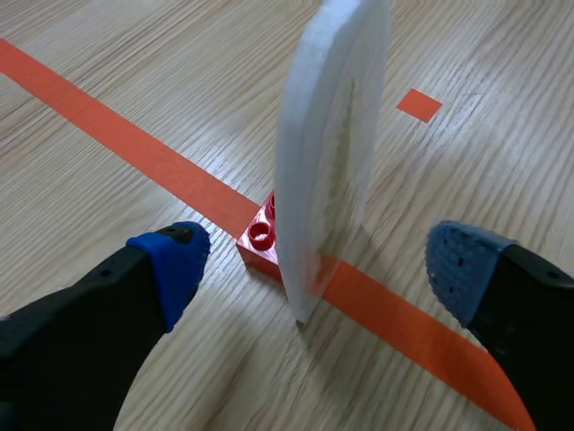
What's the depth to the small red brick at pixel 261,241?
5 inches
Could you check which is nearer to the camera, the surface at 265,121 or the surface at 334,303?
the surface at 334,303
distance from camera to the surface at 2,130?
8 inches
Distance, the small red brick at pixel 261,241 to the surface at 515,376?
4 inches
How far is the surface at 76,269 from where the picture was taken?
6 inches
